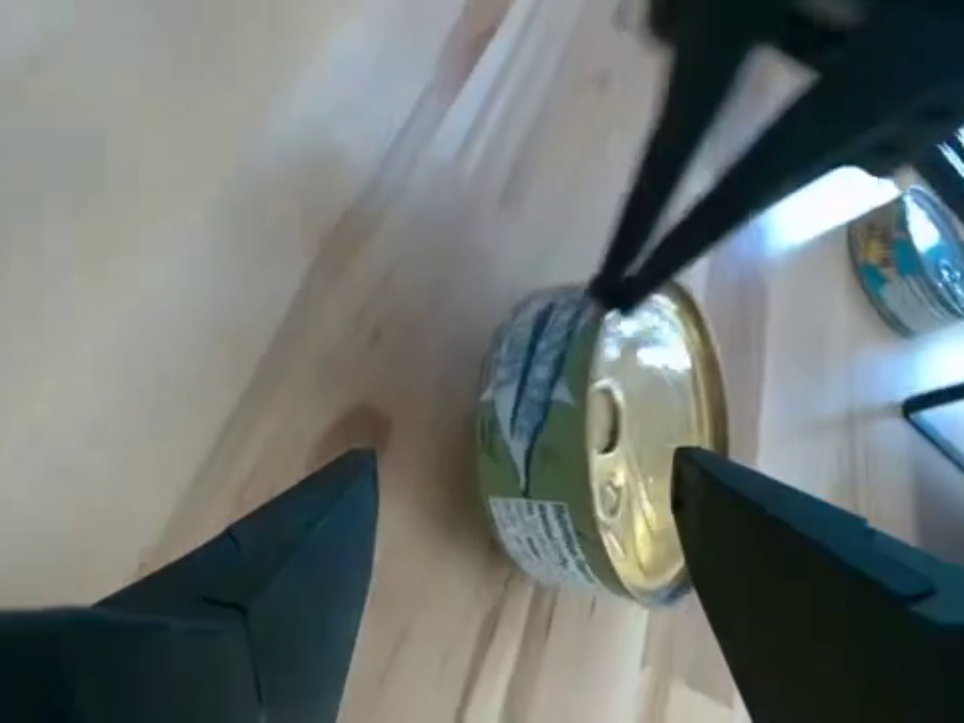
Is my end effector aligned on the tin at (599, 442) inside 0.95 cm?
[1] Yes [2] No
2
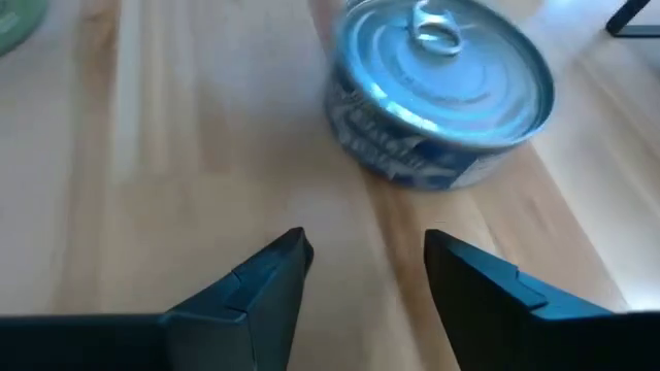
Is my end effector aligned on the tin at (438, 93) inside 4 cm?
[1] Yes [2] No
2
